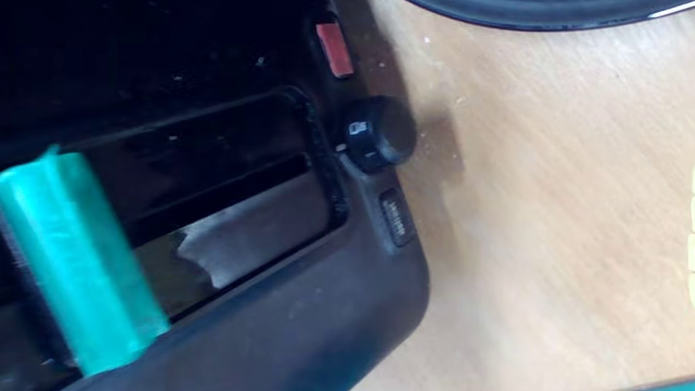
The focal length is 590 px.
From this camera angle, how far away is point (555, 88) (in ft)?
0.966

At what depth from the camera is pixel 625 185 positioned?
289mm

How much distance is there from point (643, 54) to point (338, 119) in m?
0.138

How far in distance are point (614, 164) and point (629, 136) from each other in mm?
15

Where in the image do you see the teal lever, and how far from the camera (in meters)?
(76, 263), 0.166 meters

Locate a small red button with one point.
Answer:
(334,48)

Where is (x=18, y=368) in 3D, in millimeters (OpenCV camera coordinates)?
(-96, 51, 174)

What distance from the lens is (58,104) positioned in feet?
0.652

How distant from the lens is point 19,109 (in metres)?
0.190

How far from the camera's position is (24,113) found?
19.1 cm

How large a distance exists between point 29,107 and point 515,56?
21.6cm

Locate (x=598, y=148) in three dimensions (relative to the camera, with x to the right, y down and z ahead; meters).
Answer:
(0.121, -0.022, 0.291)

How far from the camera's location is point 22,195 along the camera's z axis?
0.549 ft

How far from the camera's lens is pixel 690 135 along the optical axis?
26.4 centimetres

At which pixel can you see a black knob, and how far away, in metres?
(379,134), 0.287 metres

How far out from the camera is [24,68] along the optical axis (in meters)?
0.194
